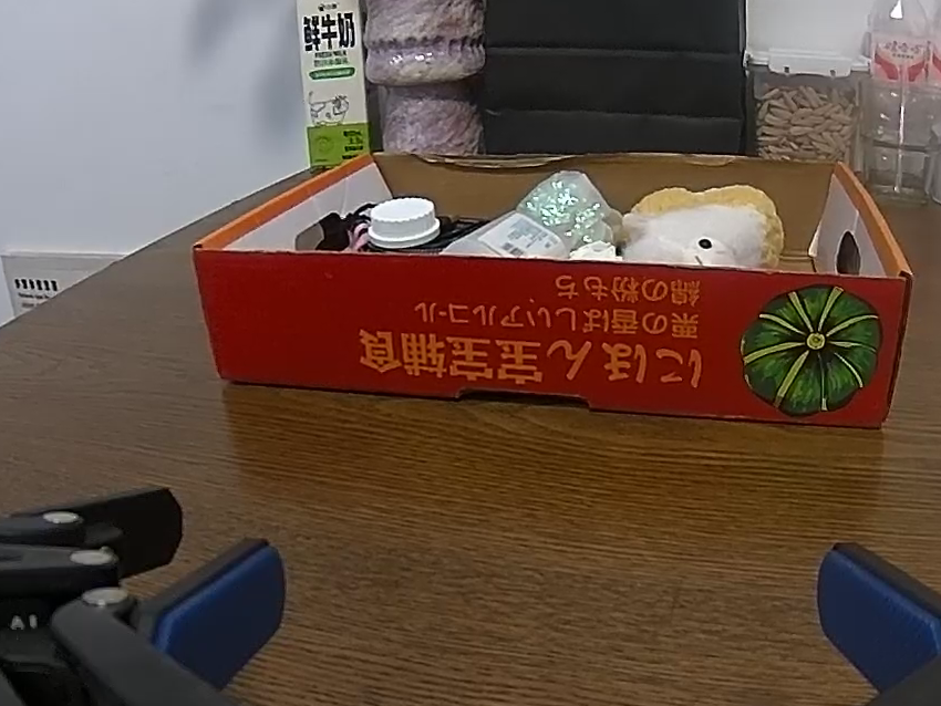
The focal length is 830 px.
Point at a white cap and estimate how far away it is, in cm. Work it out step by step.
Pixel: (401, 220)
Opposite edges: (369, 223), (438, 223)
Size in the image = 438 - 369 = 69 px
Real size ≈ 4.1 cm
Depth = focal length × real size / size in the image = 830 × 4.1 / 69 = 49.3 cm
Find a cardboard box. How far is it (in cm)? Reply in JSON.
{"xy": [802, 340], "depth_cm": 33.9}
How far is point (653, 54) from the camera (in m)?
0.756
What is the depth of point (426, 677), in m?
0.233
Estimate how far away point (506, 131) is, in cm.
82.8
